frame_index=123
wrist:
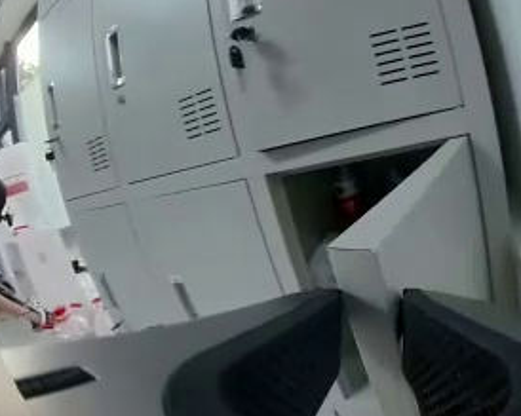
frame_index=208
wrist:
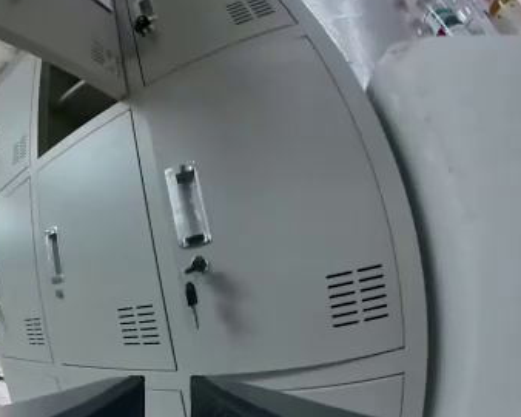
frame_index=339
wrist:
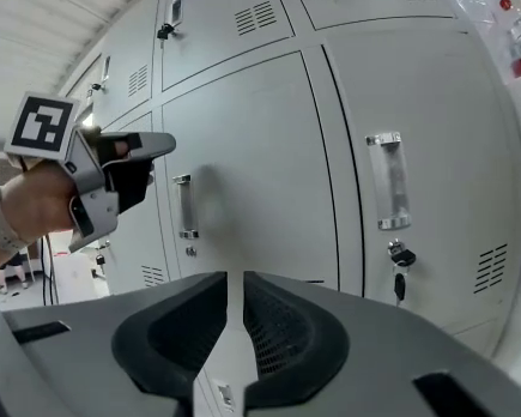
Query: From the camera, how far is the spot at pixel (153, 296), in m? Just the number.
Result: 0.065
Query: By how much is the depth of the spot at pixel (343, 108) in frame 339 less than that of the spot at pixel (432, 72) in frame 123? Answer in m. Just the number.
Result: 0.042
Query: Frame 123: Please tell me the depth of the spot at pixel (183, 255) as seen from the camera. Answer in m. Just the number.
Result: 0.536
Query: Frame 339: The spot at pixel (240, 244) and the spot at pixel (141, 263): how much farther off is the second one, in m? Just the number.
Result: 0.077
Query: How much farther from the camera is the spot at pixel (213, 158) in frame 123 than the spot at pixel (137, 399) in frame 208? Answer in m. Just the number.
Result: 0.363
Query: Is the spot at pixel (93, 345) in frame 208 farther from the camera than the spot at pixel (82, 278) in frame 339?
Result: No
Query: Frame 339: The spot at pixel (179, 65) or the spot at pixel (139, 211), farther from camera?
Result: spot at pixel (139, 211)
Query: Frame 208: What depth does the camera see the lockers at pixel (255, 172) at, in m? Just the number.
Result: 0.293
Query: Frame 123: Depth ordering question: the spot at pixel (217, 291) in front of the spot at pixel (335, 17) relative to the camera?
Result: No
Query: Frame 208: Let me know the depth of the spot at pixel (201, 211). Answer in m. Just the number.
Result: 0.285
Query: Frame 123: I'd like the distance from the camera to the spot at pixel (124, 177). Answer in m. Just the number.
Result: 0.559
